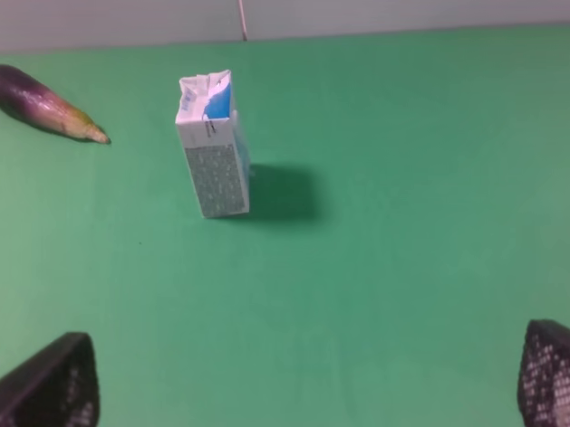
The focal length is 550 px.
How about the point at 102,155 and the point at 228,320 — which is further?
the point at 102,155

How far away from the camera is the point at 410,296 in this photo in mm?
419

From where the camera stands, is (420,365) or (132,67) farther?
(132,67)

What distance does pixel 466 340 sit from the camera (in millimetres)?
394

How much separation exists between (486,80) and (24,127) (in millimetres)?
484

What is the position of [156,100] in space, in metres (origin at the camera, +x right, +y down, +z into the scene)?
(-0.138, -0.121, 0.595)

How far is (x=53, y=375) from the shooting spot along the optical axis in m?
0.11

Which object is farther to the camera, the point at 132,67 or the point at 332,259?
the point at 132,67

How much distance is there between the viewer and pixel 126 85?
24.18 inches

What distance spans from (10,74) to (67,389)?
537 mm

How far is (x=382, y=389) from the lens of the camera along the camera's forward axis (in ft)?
1.23

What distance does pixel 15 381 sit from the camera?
0.10 meters

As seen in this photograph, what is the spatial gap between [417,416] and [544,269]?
15.8 cm

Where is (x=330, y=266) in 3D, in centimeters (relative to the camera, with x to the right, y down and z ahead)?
(3.6, 4.3, 44.2)

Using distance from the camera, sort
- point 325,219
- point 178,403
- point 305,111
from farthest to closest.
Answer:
point 305,111 > point 325,219 > point 178,403

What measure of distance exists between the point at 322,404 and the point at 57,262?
0.817ft

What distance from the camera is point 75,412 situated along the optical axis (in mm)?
114

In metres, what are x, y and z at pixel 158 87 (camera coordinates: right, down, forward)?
(-0.139, -0.139, 0.610)

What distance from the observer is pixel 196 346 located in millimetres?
405

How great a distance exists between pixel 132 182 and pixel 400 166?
250 mm

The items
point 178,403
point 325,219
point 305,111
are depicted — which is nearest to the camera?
point 178,403

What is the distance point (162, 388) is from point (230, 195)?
162 mm

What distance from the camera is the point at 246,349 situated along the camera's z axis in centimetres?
40.0
